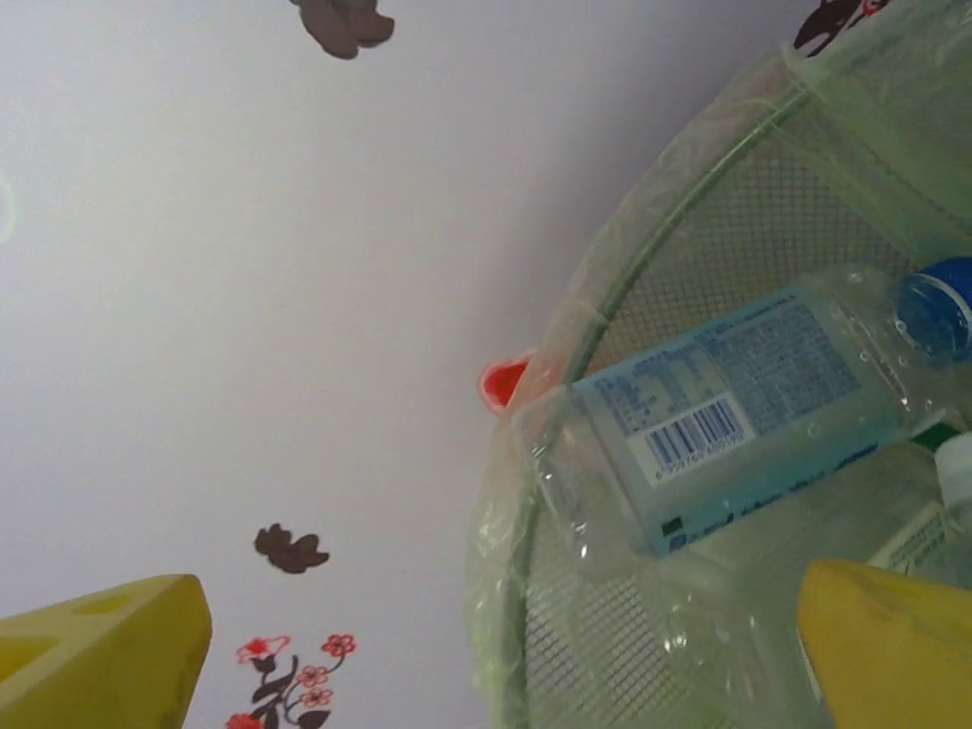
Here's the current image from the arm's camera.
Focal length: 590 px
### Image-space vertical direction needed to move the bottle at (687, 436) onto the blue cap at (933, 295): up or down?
Up.

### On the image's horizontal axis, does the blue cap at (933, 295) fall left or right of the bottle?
Right.

